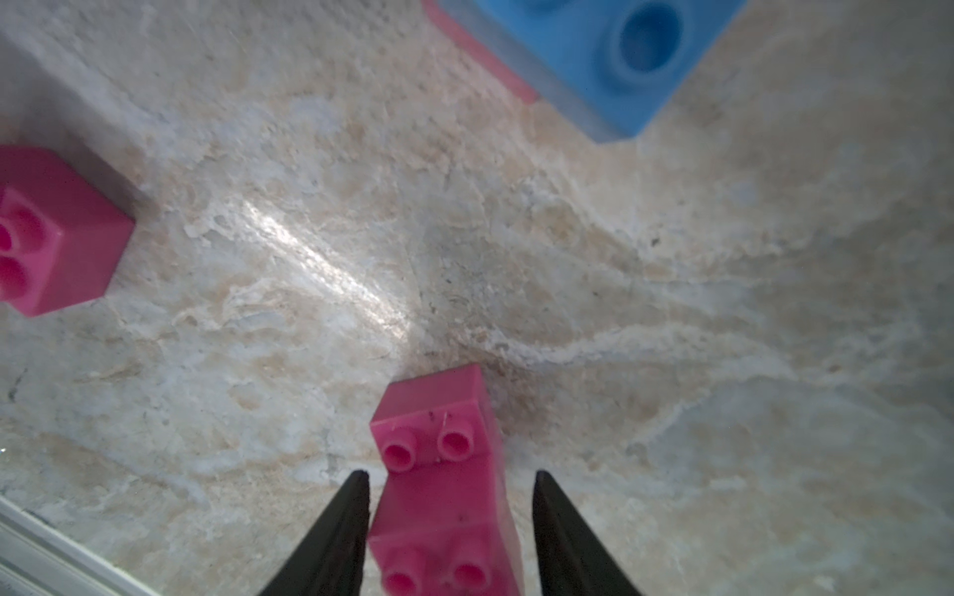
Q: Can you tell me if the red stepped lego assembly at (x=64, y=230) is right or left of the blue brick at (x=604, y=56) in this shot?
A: left
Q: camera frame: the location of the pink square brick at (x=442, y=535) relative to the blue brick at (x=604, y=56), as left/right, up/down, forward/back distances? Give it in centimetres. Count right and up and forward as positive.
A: -2.4, -8.3, 2.9
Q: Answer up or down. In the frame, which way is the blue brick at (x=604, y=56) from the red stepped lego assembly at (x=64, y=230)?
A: up
